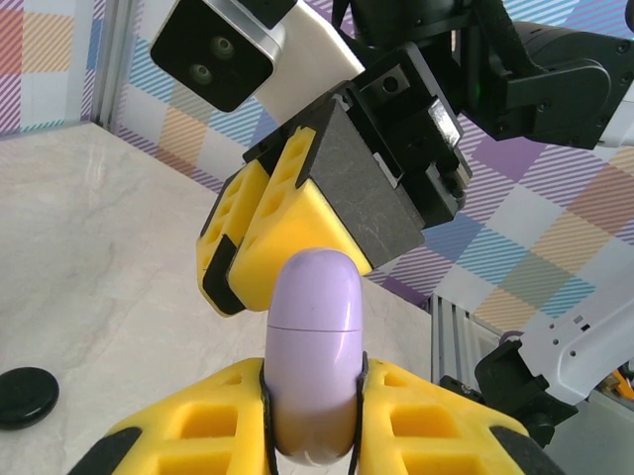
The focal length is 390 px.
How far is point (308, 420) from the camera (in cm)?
7.3
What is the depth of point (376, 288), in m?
0.68
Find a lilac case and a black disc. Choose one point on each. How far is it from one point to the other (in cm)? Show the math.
Lilac case: pixel (315, 327), depth ≈ 7.3 cm
Black disc: pixel (25, 395), depth ≈ 29.8 cm
Difference in the image plane ≈ 24.6 cm
Depth difference = 29.8 - 7.3 = 22.5 cm
Distance = √(difference in the image plane² + depth difference²) = √(24.6² + 22.5²) = 33.3 cm
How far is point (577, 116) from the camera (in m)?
0.20
